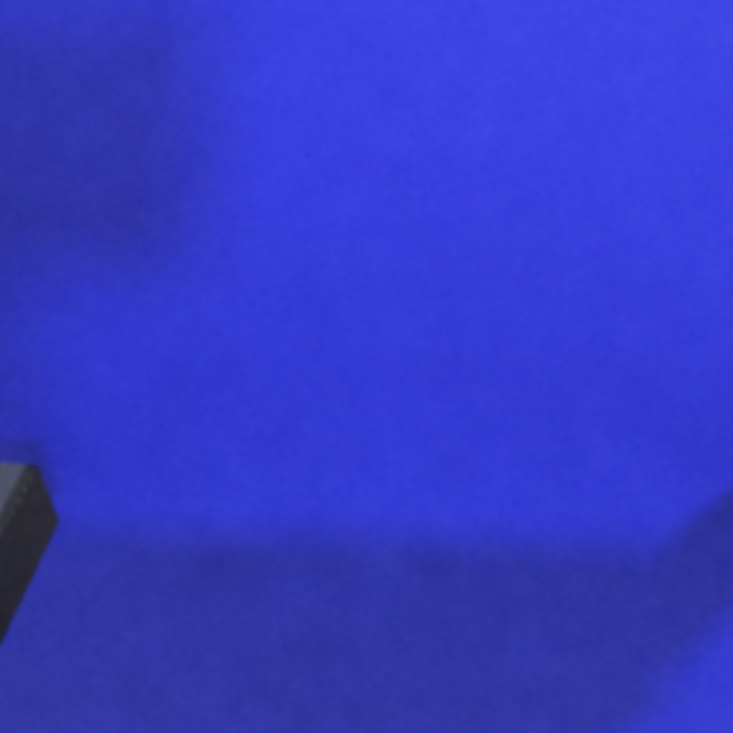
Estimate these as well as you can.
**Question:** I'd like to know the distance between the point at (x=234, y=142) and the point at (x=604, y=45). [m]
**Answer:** 0.044 metres

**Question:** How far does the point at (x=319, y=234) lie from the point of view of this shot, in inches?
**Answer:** 4.0 inches

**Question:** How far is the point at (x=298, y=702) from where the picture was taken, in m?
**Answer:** 0.178 metres

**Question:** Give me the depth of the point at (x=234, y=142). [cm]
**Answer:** 9.5 centimetres

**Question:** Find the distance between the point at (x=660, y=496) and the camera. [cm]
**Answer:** 12.8 centimetres

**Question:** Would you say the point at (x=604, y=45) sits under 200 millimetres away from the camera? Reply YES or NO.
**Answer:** YES

